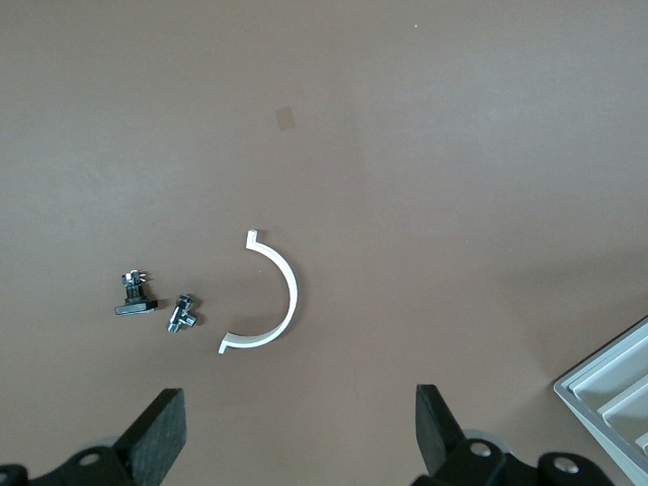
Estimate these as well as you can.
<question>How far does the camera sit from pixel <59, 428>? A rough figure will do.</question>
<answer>~65 centimetres</answer>
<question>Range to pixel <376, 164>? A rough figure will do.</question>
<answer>~55 centimetres</answer>
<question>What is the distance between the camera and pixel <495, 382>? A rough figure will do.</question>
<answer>~59 centimetres</answer>
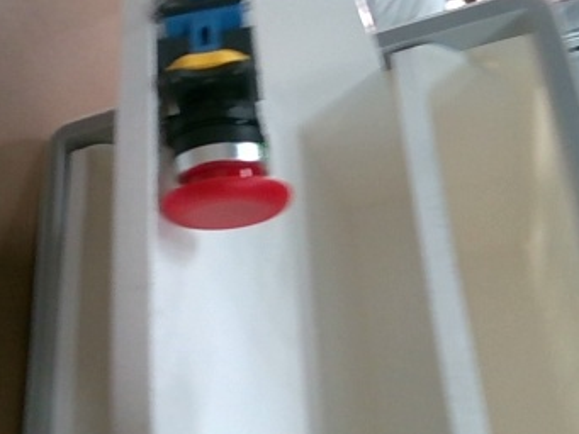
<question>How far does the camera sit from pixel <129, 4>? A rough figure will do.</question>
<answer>~20 centimetres</answer>
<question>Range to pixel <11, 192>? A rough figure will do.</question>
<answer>~35 centimetres</answer>
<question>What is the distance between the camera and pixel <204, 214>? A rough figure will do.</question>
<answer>~19 centimetres</answer>
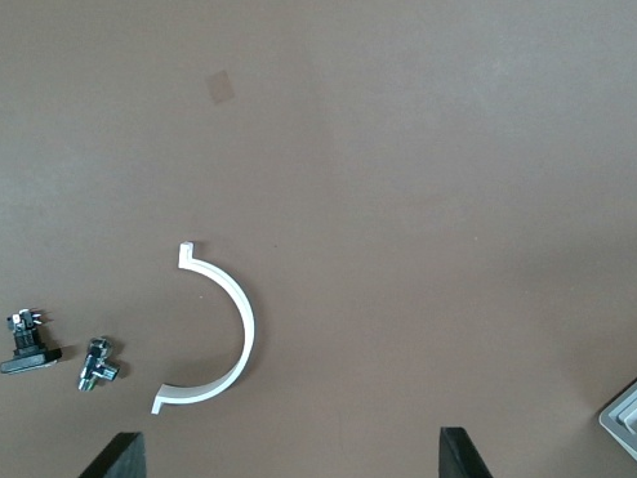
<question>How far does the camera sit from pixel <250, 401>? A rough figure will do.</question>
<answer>~56 centimetres</answer>
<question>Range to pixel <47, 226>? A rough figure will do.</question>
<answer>~54 centimetres</answer>
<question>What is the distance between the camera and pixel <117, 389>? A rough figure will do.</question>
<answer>~56 centimetres</answer>
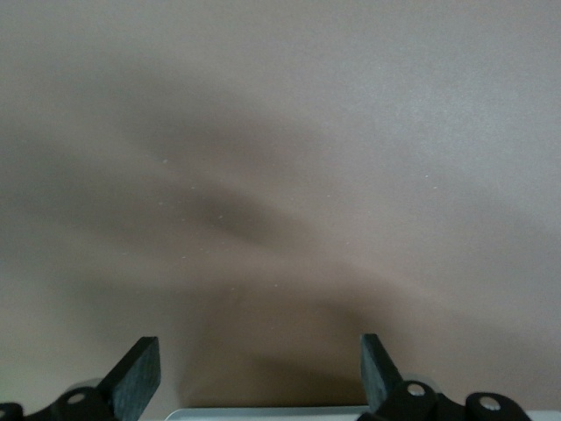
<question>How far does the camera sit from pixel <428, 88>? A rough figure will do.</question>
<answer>~24 centimetres</answer>
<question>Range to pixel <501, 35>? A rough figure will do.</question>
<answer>~23 centimetres</answer>
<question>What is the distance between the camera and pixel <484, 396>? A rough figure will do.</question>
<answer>~10 centimetres</answer>
